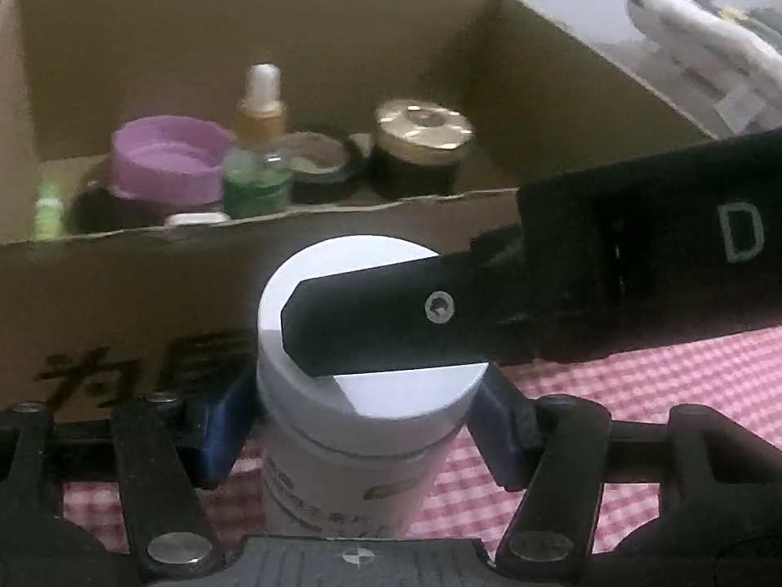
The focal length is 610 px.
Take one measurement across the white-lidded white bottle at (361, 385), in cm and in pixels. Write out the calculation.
Physical span ≈ 4.1 cm
Edges: (257, 384), (478, 388)
Span in pixels = √((478 − 257)² + (388 − 384)²) = 221 px
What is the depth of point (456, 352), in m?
0.081
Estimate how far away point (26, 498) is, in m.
0.065
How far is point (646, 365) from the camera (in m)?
0.278
